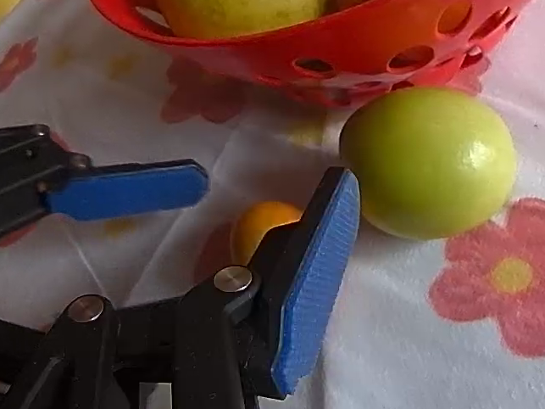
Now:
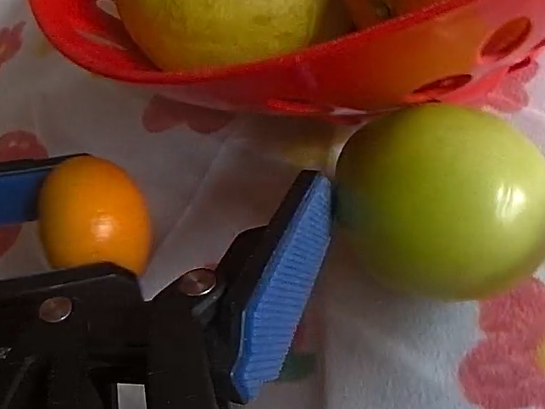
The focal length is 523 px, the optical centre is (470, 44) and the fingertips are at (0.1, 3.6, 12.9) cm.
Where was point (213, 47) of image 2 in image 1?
[245, 33]
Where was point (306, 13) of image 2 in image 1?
[313, 11]
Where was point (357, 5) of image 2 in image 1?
[349, 6]
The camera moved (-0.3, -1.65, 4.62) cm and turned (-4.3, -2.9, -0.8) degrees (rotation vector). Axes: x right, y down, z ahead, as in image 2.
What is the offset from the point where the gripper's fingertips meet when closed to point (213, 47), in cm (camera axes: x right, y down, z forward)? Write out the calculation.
In image 1: (245, 33)
Lens distortion: significant, but it mostly cancels in the depth
Corrected for the turn = (245, 33) rotated by (4.3, 2.9, 0.8) degrees = (275, -9)
Parallax in x = 275 − 213 = 62 px
Pixels from centre = 275 − 470 = -195 px
Depth = (focal length × move right − pixels from centre × move ahead) ÷ parallax = (523 × (-0.3) − (-195) × 4.62) ÷ 62 = (-156.9 − (-900.9)) ÷ 62 = 744 ÷ 62 = 12.0 cm
Right of the camera ≈ -6.5 cm
Down from the camera ≈ 0.1 cm
From the fingertips = (right, down, depth) − fingertips = (-6.5, 0.1, 12.0) − (0.1, 3.6, 12.9) = (-6.6, -3.5, -0.9) cm
Between the fingers? no
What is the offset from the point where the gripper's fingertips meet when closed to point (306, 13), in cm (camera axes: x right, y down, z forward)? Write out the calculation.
In image 1: (313, 11)
Lens distortion: small
Corrected for the turn = (313, 11) rotated by (4.3, 2.9, 0.8) degrees = (341, -30)
Parallax in y = -30 − 13 = -43 px
Pixels from centre = -30 − 44 = -74 px
Depth = (focal length × move down − pixels from centre × move ahead) ÷ parallax = (523 × (-1.65) − (-74) × 4.62) ÷ (-43) = (-862.95 − (-341.88)) ÷ (-43) = -521.07 ÷ (-43) = 12.1 cm
Right of the camera = (x − centre x) × depth ÷ focal length = (306 − 470) × 12.1 ÷ 523 = -3.8 cm
Down from the camera = (y − centre y) × depth ÷ focal length = (13 − 44) × 12.1 ÷ 523 = -0.7 cm
From the fingertips = (right, down, depth) − fingertips = (-3.8, -0.7, 12.1) − (0.1, 3.6, 12.9) = (-3.9, -4.3, -0.8) cm
Between the fingers? no
